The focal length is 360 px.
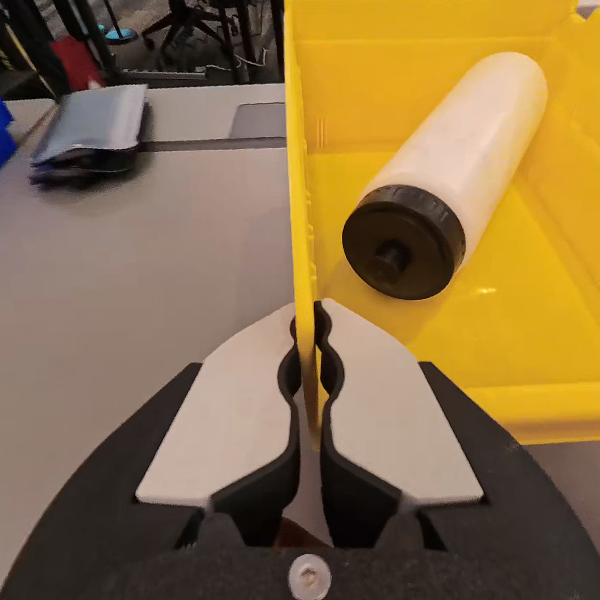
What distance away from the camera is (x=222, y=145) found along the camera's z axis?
45.8cm

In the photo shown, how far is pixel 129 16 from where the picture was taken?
10.505ft

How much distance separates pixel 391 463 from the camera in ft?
0.21

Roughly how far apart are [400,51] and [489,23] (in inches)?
2.51

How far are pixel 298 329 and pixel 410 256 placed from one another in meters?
0.10

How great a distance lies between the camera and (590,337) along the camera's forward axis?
20.7 centimetres

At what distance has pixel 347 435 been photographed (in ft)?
0.23

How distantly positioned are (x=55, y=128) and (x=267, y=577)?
54.4 cm

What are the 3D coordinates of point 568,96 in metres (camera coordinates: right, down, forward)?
(0.193, -0.143, 0.261)

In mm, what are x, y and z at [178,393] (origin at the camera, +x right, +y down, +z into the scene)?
(-29, 23, 84)

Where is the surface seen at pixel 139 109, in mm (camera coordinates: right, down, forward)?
(-197, -232, 477)

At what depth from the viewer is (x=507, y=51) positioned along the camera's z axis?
283 millimetres

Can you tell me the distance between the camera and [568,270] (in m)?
0.24

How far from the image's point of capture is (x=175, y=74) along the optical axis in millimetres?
2335

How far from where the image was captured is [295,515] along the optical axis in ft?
0.62

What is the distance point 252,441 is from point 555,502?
5.6 centimetres

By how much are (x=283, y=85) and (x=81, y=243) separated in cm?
37.3

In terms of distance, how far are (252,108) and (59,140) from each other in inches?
9.34
